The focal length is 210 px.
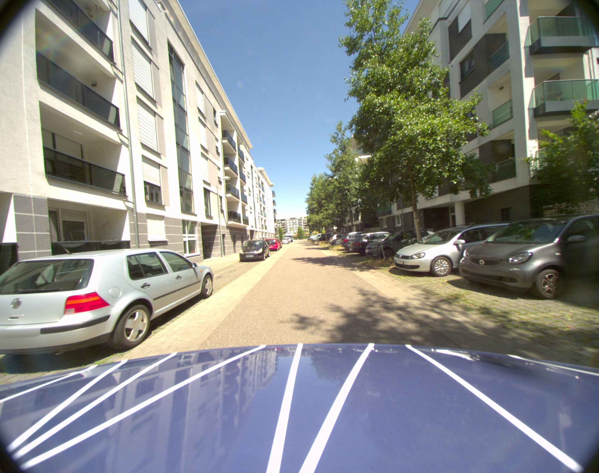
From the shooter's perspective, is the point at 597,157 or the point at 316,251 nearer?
the point at 597,157

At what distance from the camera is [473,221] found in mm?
15032

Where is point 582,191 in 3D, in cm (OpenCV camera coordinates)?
(1110, -187, 830)

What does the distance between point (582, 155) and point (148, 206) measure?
60.2 ft

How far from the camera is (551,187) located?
31.5 feet

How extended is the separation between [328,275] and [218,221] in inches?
552

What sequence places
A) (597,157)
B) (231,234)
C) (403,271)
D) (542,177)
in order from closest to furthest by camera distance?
(403,271) → (597,157) → (542,177) → (231,234)

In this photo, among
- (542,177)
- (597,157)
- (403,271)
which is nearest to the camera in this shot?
(403,271)

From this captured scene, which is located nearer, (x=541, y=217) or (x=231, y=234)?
(x=541, y=217)

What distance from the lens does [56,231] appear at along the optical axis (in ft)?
25.4

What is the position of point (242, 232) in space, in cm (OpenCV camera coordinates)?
(-745, -79, 2719)

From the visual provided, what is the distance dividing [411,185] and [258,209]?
107ft

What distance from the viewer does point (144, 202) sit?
33.5 feet

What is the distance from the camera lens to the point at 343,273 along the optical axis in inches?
343

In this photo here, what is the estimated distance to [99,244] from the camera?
9003 millimetres

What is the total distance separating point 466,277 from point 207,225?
1897 centimetres

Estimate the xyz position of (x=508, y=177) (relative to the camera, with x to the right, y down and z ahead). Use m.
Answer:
(10.48, -3.12, 10.62)

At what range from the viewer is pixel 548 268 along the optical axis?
12.6 ft

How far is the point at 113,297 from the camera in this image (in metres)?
2.94

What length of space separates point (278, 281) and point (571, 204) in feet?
39.9

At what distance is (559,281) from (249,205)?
3153 centimetres

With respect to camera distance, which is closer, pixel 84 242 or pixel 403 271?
pixel 403 271

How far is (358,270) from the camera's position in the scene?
946 cm
